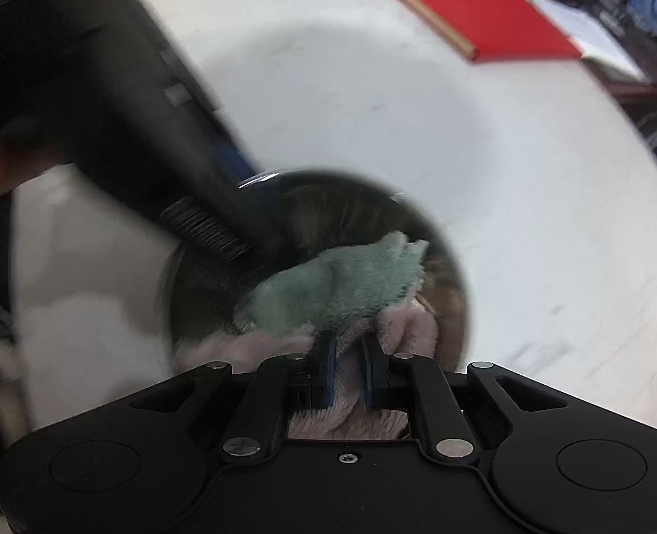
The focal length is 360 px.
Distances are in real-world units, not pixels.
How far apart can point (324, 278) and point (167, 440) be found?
9.0 centimetres

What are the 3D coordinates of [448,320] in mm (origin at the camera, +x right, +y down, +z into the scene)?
(49, 22, 142)

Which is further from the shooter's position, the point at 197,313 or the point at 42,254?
the point at 42,254

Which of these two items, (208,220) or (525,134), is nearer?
(208,220)

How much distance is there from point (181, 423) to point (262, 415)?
0.017m

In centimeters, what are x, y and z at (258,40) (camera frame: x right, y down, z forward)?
(-6.9, -21.5, 29.2)

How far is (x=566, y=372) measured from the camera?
0.207m

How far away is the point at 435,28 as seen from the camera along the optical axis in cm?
33.7

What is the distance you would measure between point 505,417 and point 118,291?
216 mm

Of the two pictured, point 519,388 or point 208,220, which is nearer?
point 519,388

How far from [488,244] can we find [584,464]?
0.692 feet

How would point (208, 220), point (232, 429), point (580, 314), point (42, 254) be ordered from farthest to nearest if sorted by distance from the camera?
point (580, 314) → point (42, 254) → point (208, 220) → point (232, 429)

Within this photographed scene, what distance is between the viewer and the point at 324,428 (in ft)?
0.376

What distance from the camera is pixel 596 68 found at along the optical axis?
0.446 meters

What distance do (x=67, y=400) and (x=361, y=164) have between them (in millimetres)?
255

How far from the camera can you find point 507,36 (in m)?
0.330

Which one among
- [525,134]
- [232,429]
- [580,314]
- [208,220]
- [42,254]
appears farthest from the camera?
[525,134]

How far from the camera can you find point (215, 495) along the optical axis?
0.046 metres

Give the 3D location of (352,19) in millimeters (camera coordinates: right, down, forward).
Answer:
(23, -268, 323)

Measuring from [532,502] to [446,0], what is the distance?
0.489 metres

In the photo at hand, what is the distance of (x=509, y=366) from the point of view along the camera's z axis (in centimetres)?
20.5

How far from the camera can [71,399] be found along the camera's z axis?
0.561ft

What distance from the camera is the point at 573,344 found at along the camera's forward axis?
0.708ft
